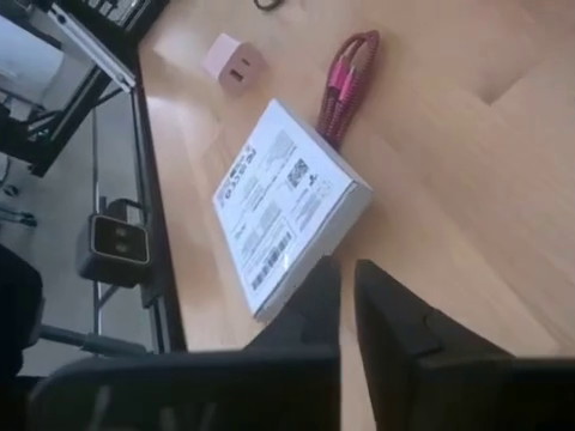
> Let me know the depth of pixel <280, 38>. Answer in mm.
329
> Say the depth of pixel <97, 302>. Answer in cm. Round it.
217
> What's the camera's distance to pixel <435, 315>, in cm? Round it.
7
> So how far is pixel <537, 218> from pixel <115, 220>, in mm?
297
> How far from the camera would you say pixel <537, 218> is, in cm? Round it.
14
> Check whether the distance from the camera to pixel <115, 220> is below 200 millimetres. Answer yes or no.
no
